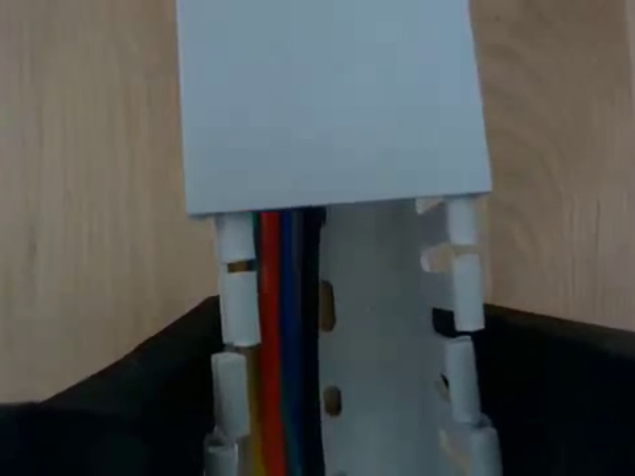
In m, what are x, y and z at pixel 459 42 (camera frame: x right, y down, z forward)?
(0.024, -0.033, 0.075)

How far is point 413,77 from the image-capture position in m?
0.074

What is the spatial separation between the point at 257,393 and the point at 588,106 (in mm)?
123

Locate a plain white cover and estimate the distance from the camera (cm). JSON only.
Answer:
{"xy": [331, 106], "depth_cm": 7.3}

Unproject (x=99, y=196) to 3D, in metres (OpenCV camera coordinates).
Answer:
(-0.062, -0.012, 0.119)

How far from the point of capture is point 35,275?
0.381 ft

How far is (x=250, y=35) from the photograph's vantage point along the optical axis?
74 mm

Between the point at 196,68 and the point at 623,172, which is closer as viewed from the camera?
the point at 196,68

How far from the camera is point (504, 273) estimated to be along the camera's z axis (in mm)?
122

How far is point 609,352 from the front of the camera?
58 mm

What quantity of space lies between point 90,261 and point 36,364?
32mm

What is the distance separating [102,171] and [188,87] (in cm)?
6.2

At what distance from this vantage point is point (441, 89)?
0.243 feet

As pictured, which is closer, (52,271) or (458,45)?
(458,45)

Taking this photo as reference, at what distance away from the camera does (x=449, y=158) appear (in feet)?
0.240

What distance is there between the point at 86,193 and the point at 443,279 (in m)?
0.100

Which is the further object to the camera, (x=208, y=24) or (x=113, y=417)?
(x=208, y=24)

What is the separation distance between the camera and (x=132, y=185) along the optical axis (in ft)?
0.394
